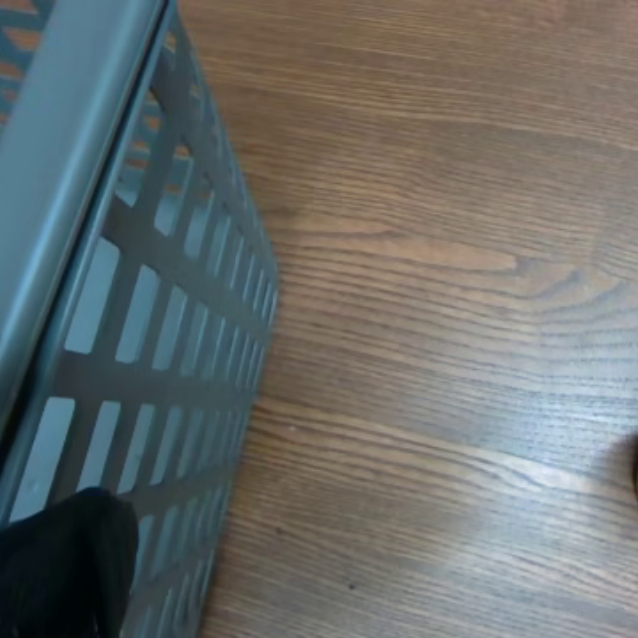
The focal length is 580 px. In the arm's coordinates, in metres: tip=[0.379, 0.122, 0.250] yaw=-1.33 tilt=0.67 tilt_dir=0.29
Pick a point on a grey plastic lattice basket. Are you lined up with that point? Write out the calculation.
Grey plastic lattice basket: at (54, 280)
Spot straight below the gripper: (412, 467)
Gap right in the picture ~ -0.050 m
Gap up in the picture ~ 0.036 m
Picture right, in the arm's axes = (cos(yaw), sin(yaw)) = (cos(-1.33), sin(-1.33)) = (0.238, -0.971)
Picture up, in the arm's axes = (-sin(yaw), cos(yaw)) = (0.971, 0.238)
Move = gap right * picture right + gap up * picture up = -0.050 * (0.238, -0.971) + 0.036 * (0.971, 0.238) = (0.023, 0.057) m
Target = tip + move = (0.379, 0.122) + (0.023, 0.057) = (0.402, 0.179) m
Length of the move = sqrt(0.023**2 + 0.057**2) = 0.061 m
Lined up (within 0.02 m)? 0.061 >= 0.02, so no
